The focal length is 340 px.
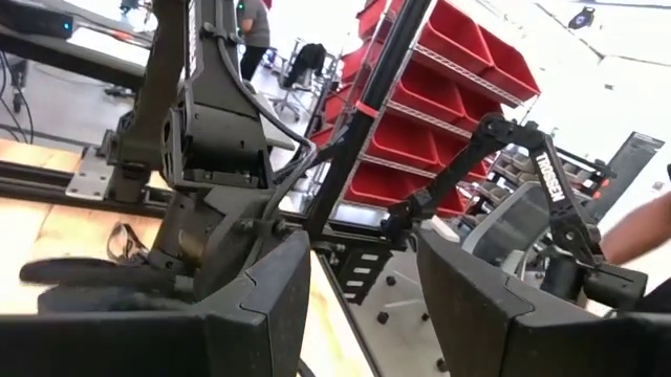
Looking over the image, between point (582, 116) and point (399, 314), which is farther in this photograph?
point (582, 116)

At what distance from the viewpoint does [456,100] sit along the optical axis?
215.3 cm

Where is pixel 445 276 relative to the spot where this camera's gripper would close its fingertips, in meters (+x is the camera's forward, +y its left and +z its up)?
(-0.024, -0.017, -0.002)

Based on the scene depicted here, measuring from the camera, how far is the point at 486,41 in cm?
223.7

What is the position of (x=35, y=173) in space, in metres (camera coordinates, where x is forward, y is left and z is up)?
(0.558, 0.504, 0.032)

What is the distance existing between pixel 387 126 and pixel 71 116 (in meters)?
2.202

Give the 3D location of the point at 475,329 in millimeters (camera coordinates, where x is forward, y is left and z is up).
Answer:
(72, -29, -29)

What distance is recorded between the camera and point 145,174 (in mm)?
573

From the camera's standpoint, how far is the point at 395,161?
2.187 metres

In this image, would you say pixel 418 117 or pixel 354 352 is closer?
pixel 354 352

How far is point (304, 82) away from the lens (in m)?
4.460

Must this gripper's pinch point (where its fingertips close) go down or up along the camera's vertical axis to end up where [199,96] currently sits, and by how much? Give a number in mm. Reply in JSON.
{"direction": "up", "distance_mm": 96}

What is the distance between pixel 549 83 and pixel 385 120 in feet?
10.193

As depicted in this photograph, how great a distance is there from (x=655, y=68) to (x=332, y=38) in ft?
12.372

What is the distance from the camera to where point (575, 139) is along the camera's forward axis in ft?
13.984

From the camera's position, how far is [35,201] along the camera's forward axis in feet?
1.737

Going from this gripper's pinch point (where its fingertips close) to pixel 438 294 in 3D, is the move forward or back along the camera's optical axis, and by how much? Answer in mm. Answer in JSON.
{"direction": "back", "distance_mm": 20}

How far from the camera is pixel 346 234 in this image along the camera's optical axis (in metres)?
0.835

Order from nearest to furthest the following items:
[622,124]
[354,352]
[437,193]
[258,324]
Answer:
[258,324] < [354,352] < [437,193] < [622,124]

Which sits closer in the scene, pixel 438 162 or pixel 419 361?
pixel 419 361

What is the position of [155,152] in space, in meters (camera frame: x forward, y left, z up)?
(0.539, 0.291, 0.064)

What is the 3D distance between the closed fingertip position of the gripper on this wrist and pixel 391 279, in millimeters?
2113

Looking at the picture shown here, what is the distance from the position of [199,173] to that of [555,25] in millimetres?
4983

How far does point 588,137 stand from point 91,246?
5.168m

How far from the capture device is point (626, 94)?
4.019m

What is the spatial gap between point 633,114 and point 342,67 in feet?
12.239

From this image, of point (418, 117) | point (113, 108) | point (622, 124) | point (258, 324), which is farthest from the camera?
point (622, 124)
